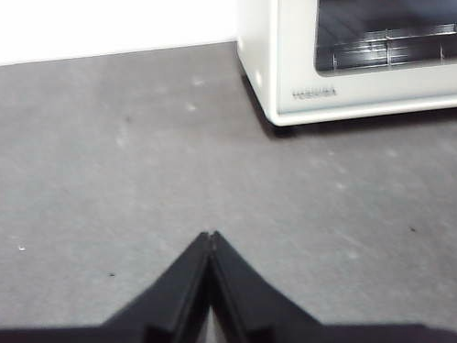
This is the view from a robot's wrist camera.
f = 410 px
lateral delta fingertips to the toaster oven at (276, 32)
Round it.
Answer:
6 cm right
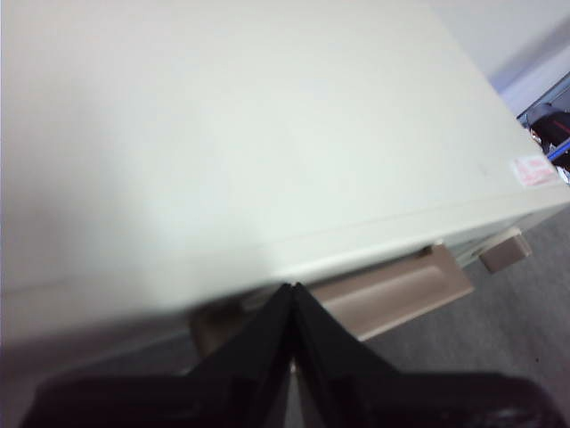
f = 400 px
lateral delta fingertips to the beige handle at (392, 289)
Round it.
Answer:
4 cm right
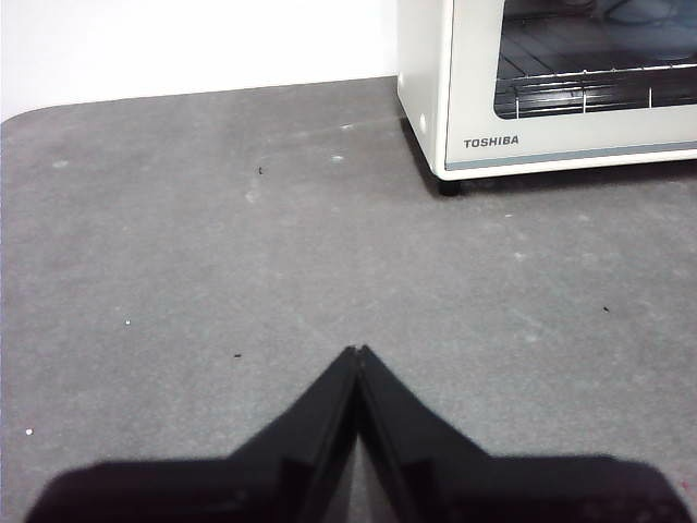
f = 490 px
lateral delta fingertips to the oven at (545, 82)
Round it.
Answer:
13 cm right
